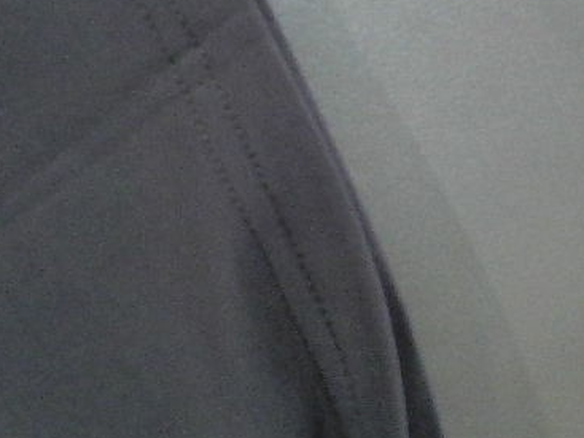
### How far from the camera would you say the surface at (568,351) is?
around 15.4 cm

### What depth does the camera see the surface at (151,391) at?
around 14.5 cm

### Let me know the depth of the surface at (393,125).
around 15.4 cm

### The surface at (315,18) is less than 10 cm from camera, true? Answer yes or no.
no

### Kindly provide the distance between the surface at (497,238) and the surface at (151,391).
around 7.7 cm

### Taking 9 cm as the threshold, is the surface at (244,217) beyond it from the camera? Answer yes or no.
yes

